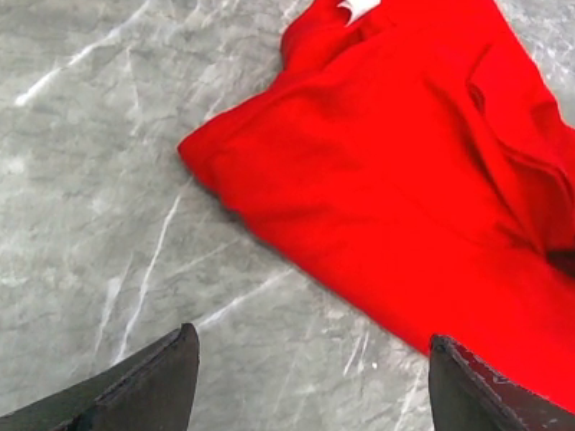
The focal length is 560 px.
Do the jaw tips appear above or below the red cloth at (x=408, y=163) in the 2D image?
below
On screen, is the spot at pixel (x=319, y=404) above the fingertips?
no
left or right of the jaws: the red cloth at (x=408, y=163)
right
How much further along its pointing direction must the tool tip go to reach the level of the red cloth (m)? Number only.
0.189
